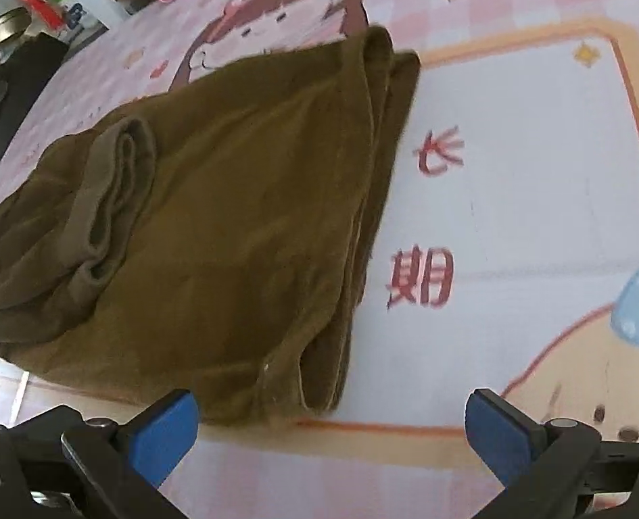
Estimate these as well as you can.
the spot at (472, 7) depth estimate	10.4 inches.
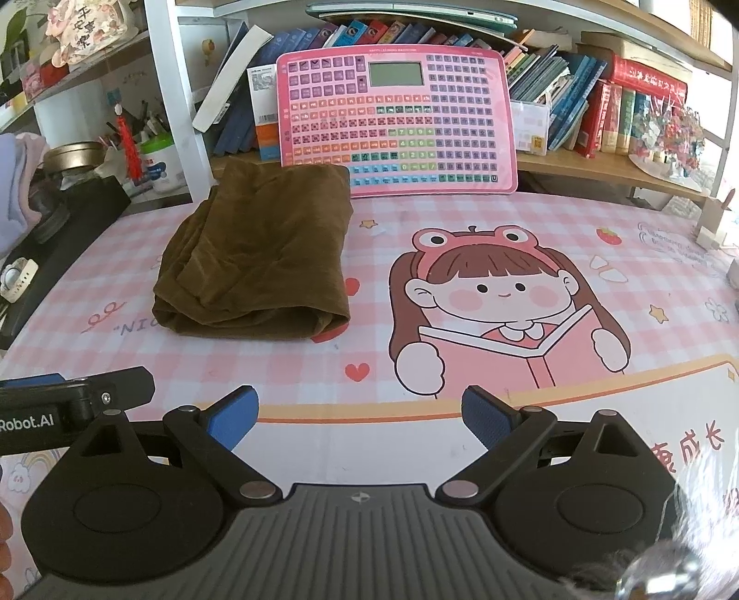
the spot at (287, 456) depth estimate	7.5 inches.
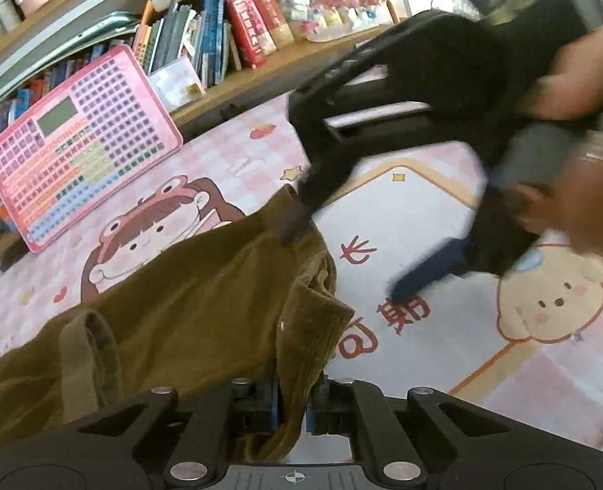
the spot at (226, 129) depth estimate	20.8 inches.
